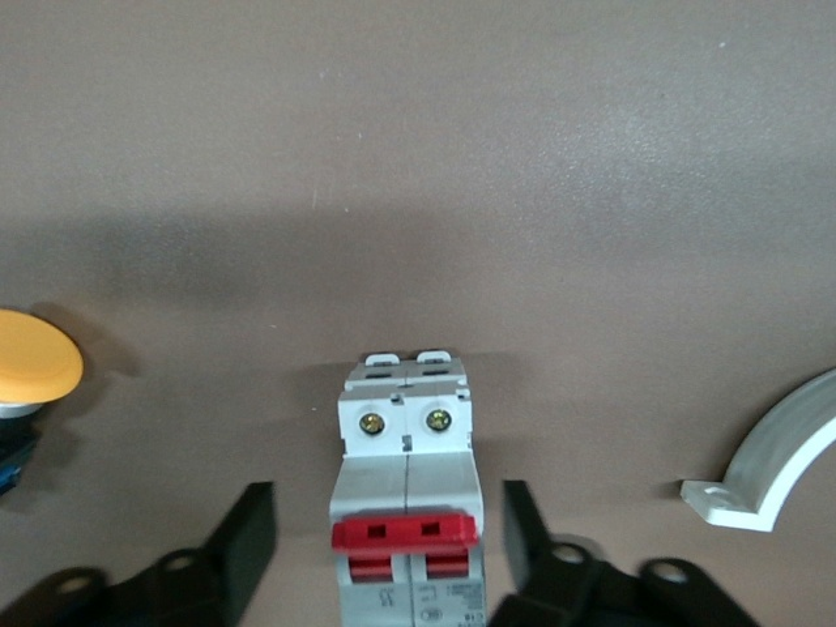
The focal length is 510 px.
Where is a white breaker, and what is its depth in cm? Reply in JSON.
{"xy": [408, 512], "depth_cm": 11.6}
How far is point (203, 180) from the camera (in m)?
0.163
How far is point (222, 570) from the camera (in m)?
0.116
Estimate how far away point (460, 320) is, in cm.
17.2
